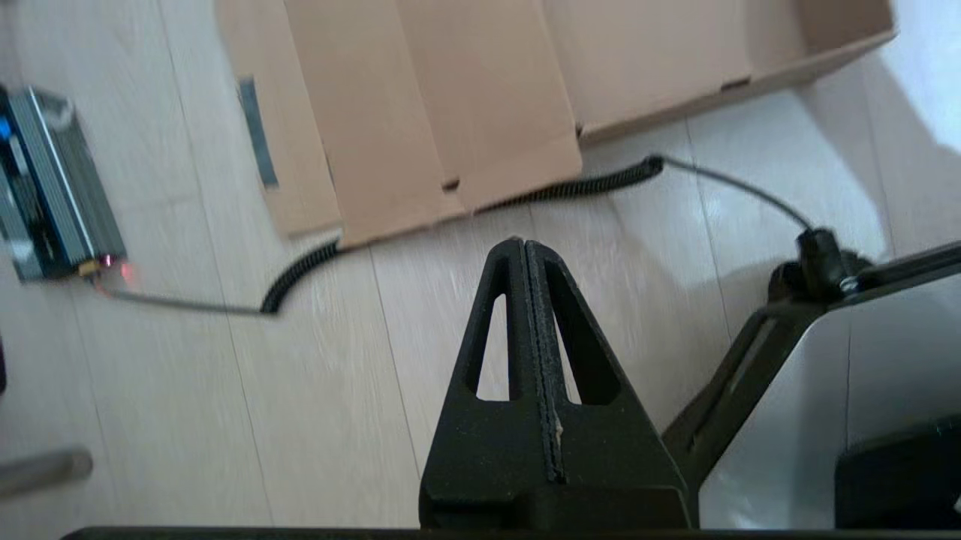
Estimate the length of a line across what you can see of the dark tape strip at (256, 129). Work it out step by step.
Physical size ≈ 14.8 cm
Endpoints: (244, 79), (270, 186)
Size in the image = √((270 − 244)² + (186 − 79)²) = 110 px
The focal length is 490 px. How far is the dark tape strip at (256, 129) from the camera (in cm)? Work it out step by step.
Depth = focal length × physical size / size in the image = 490 × 14.8 / 110 = 65.9 cm
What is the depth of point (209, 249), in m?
0.667
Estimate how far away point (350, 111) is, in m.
0.622
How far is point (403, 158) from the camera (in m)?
0.601
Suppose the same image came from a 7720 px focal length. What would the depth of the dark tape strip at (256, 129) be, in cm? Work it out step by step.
Depth = focal length × physical size / size in the image = 7720 × 14.8 / 110 = 1038.7 cm
